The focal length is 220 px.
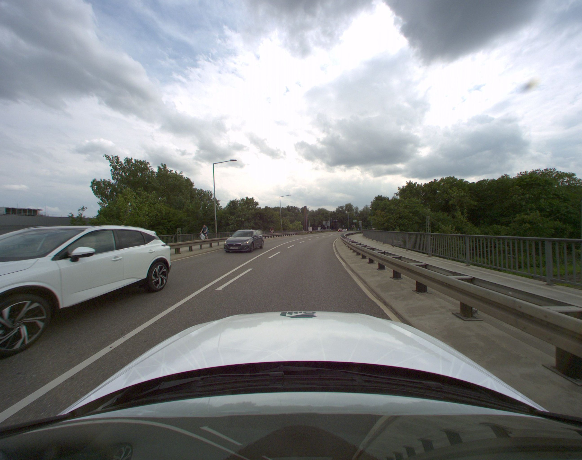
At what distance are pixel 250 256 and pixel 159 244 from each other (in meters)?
6.35

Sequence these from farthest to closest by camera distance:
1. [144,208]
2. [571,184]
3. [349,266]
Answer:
[571,184] → [144,208] → [349,266]

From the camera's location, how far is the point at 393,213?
2231 inches

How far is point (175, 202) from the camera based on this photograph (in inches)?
2518

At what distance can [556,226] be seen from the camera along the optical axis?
4283cm

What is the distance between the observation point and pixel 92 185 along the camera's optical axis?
62.9 m

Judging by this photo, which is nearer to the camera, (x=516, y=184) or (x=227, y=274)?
(x=227, y=274)

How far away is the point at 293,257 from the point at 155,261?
7.05 m

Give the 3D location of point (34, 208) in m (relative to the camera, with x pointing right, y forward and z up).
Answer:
(-94.62, 79.02, 7.30)

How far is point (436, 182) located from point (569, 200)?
29.7 meters

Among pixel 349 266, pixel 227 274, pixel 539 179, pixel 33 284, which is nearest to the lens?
pixel 33 284

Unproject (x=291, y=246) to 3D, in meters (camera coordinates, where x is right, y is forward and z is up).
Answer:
(-0.33, 18.19, -1.42)

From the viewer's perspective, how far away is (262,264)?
30.2ft

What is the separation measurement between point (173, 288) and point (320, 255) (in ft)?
26.0

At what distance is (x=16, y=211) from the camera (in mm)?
74770

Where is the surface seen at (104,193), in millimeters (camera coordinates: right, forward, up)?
(-54244, 61832, 9976)

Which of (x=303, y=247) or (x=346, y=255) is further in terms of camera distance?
(x=303, y=247)

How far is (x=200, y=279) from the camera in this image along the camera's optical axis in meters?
6.49

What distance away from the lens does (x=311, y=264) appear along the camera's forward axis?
29.9ft

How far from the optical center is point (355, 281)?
20.4ft

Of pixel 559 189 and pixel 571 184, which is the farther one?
pixel 571 184

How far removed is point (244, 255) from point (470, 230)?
6001 centimetres

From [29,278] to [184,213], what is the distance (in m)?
55.2
